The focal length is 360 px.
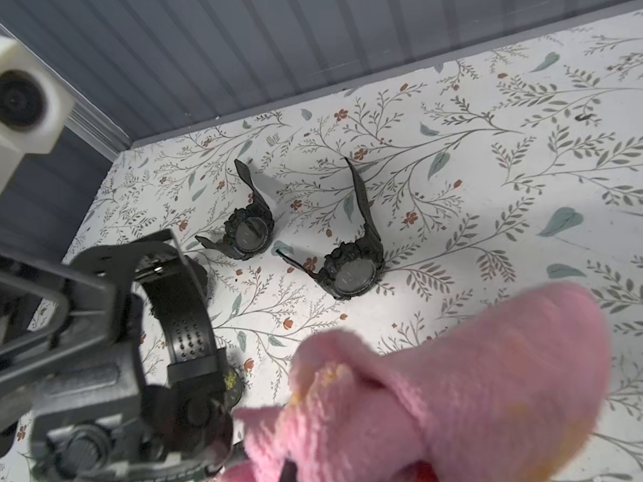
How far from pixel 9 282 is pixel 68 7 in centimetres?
61.8

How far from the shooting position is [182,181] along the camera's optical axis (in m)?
0.57

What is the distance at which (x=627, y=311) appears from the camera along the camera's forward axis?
0.24 m

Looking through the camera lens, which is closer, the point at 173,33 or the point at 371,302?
the point at 371,302

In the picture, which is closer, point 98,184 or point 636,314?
point 636,314

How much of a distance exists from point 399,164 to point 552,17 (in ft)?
0.76

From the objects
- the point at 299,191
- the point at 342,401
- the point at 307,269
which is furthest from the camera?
the point at 299,191

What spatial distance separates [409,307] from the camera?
1.001ft

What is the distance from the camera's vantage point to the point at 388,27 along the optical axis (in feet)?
1.50

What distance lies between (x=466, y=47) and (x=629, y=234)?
0.30 meters

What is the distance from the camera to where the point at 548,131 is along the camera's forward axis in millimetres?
325

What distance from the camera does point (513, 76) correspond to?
372 millimetres

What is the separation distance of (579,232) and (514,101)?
5.73 inches

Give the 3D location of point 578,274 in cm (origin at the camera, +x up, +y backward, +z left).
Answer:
(-2.3, -25.9, -18.4)

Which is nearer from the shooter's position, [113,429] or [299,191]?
[113,429]

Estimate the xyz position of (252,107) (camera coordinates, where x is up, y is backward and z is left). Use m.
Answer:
(0.194, -0.579, 0.108)

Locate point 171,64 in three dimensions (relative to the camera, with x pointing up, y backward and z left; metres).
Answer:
(0.259, -0.588, 0.238)

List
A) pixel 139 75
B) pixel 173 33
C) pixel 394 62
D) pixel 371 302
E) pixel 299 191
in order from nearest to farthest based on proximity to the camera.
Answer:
pixel 371 302 → pixel 299 191 → pixel 394 62 → pixel 173 33 → pixel 139 75

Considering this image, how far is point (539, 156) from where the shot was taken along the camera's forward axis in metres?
0.32

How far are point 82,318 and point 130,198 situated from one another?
598 mm

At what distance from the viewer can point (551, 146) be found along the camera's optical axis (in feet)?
1.04

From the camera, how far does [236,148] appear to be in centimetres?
54.7

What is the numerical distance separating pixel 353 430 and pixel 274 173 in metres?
0.42
